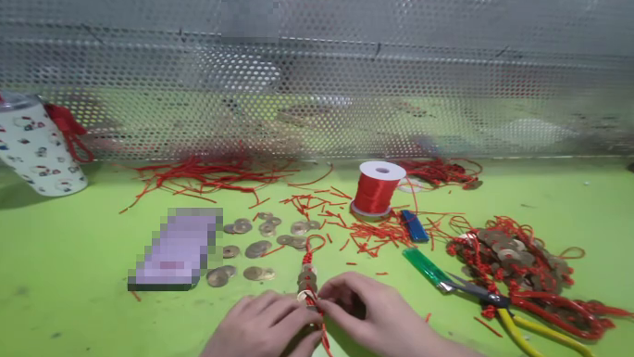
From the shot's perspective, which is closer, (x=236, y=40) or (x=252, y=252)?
(x=252, y=252)

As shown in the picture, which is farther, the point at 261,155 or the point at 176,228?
the point at 261,155

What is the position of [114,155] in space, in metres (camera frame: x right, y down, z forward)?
(-0.451, -0.067, 0.656)

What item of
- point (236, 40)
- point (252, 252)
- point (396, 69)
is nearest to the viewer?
point (252, 252)

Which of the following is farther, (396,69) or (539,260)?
(396,69)

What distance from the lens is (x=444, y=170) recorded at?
1.992 feet

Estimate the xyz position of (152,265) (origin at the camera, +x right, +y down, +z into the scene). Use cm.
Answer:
(-19.6, 13.7, 33.0)

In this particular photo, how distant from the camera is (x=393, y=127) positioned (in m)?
0.91

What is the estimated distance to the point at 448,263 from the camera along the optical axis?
378 millimetres

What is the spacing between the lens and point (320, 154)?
64.2 centimetres

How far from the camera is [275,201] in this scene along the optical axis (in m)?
0.49

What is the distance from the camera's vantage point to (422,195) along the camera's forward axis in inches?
21.26

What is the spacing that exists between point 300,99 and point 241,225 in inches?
21.60

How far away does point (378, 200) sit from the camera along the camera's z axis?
462 millimetres

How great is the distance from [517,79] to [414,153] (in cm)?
28.0

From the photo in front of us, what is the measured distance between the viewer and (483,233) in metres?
0.41

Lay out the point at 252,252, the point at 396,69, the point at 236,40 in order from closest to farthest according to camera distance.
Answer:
the point at 252,252 < the point at 236,40 < the point at 396,69

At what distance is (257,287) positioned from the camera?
323 mm

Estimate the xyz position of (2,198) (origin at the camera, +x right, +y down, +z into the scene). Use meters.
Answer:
(-0.492, 0.042, 0.449)

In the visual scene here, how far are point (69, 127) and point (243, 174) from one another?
0.27m

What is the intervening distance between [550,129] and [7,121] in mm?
1189

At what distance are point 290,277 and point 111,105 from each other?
0.59 m

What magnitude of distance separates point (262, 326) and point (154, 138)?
60.4 centimetres
